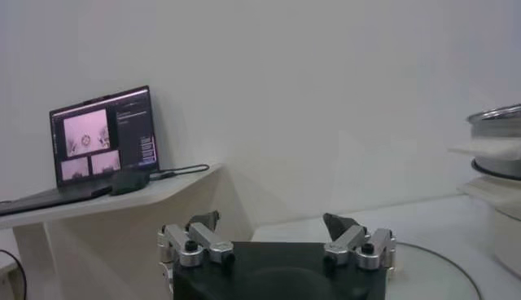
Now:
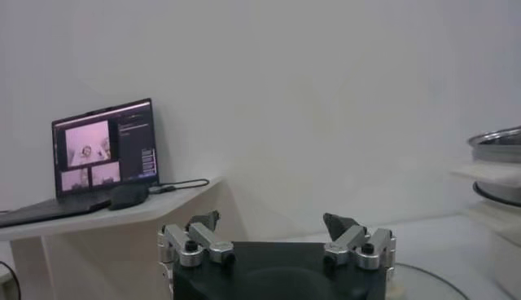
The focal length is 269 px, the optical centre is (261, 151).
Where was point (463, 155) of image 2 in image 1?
[462, 132]
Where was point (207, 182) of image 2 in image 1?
[207, 167]
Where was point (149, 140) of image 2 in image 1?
[148, 128]
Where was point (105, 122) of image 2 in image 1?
[103, 111]
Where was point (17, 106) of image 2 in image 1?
[13, 96]
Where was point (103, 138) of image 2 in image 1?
[102, 127]
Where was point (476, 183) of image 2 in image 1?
[475, 160]
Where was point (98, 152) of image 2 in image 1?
[97, 141]
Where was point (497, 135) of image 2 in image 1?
[497, 113]
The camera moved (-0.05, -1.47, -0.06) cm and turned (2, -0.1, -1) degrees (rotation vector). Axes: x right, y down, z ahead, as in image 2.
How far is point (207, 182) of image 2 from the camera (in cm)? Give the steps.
Same point in image 1: (207, 167)
Lens distortion: small
Corrected for the turn = (207, 167) rotated by (-2, 0.1, 1) degrees = (207, 175)
Disparity in y = 175 − 182 = -7 px, too small to triangulate
Estimated depth ≈ 63.6 cm
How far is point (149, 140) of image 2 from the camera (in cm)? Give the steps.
Same point in image 1: (148, 128)
Lens distortion: small
Corrected for the turn = (148, 128) rotated by (-2, 0.1, 1) degrees = (149, 135)
Disparity in y = 135 − 140 = -5 px, too small to triangulate
Estimated depth ≈ 76.8 cm
